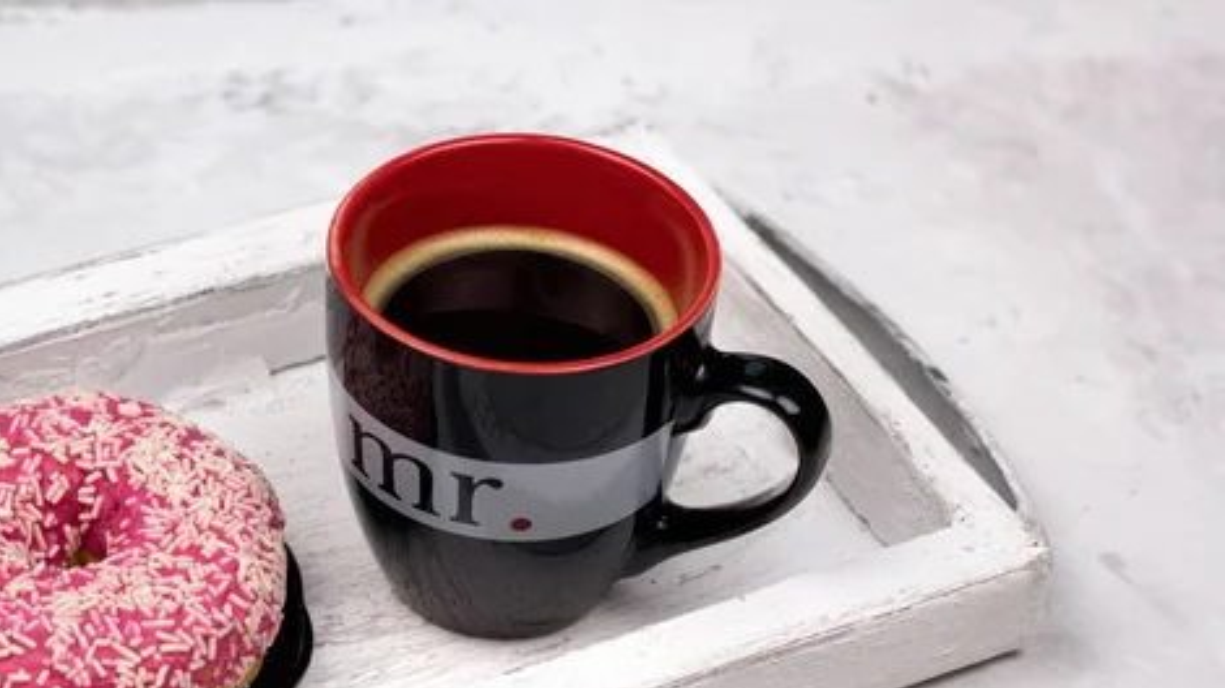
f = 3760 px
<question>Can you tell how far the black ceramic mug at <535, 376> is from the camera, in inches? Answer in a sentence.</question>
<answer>The black ceramic mug at <535, 376> lies at roughly 30.5 in from the camera.</answer>
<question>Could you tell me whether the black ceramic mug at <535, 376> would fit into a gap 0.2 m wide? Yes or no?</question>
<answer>Yes.</answer>
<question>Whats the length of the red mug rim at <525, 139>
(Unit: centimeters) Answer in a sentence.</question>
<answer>Physically, the red mug rim at <525, 139> is about 8.3 cm in length.</answer>
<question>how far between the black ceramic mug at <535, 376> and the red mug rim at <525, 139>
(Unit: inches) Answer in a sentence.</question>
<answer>The distance from the black ceramic mug at <535, 376> to the red mug rim at <525, 139> is 3.1 in.</answer>
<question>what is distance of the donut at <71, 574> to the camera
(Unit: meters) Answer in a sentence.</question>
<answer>The donut at <71, 574> appears at a camera distance of 0.809 m.</answer>
